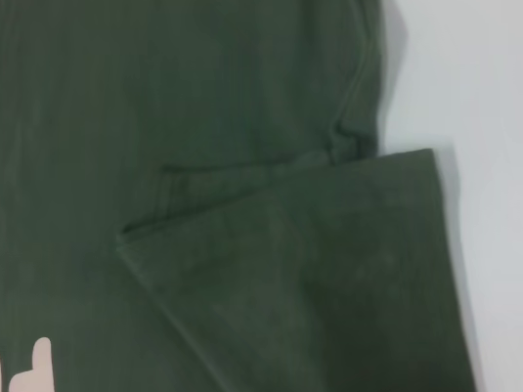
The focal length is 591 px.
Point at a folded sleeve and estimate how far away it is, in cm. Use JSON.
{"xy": [308, 285], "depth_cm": 21.7}
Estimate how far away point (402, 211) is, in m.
0.209
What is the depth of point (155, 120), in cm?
28.5
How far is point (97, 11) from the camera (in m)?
0.327
